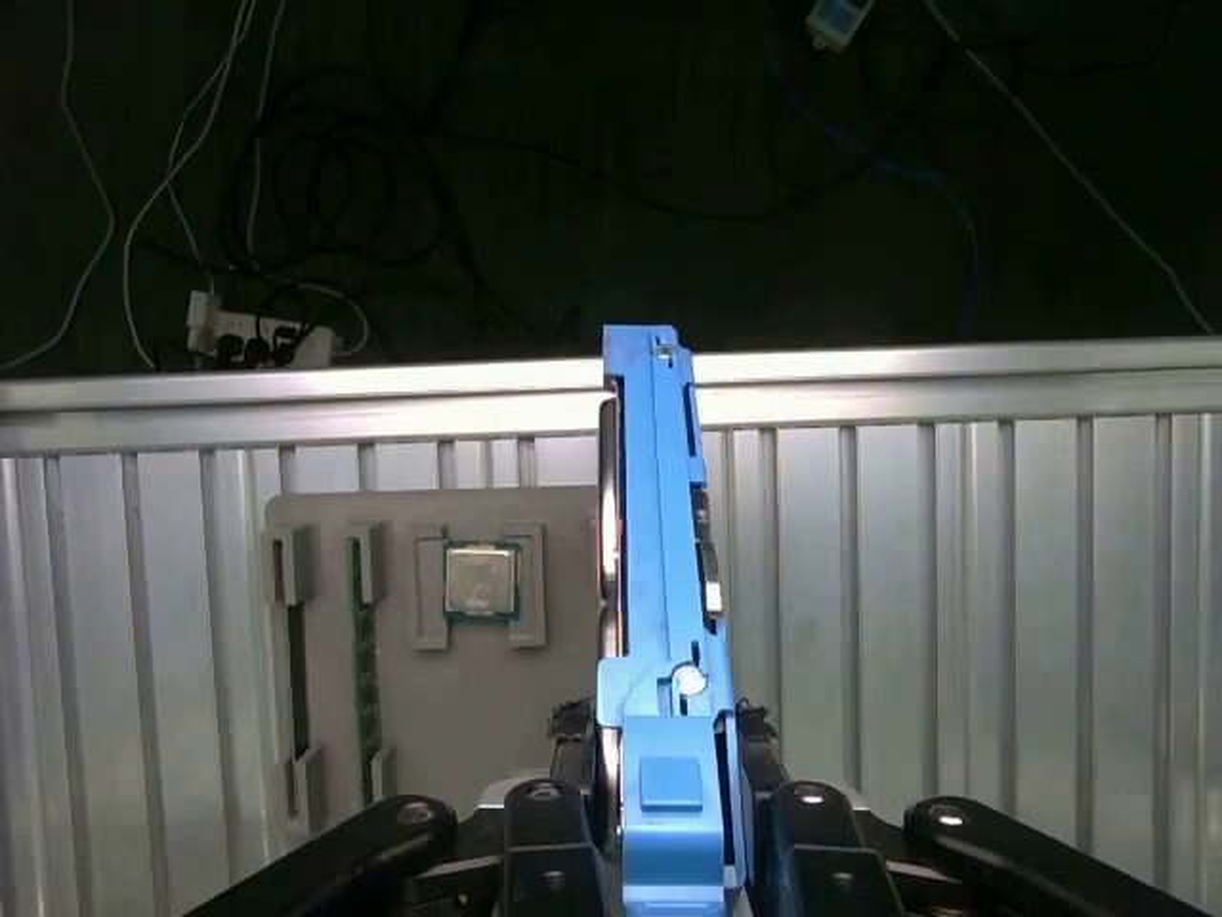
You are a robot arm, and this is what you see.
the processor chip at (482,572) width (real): 0.035 metres
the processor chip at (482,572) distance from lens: 0.358 metres
